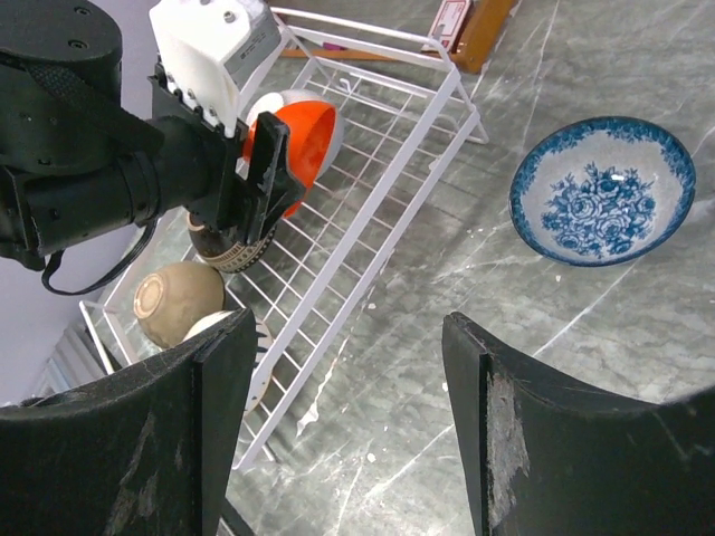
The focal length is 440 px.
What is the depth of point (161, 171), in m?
0.258
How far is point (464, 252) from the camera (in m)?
0.413
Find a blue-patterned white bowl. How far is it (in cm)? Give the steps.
Position in the image: (604, 190)
Endpoints: (602, 117), (602, 265)
Size in the image = 265 − 117 = 148 px
True size ≈ 11.0 cm
Distance = focal length × true size / size in the image = 440 × 11.0 / 148 = 32.7 cm
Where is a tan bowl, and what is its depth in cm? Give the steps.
Position in the image: (182, 293)
Endpoints: (141, 328), (213, 269)
Size in the image = √((213 − 141)² + (328 − 269)²) = 93 px
True size ≈ 9.8 cm
Distance = focal length × true size / size in the image = 440 × 9.8 / 93 = 46.4 cm
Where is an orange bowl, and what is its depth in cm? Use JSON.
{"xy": [311, 122], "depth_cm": 38.3}
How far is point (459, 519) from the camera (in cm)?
34.0
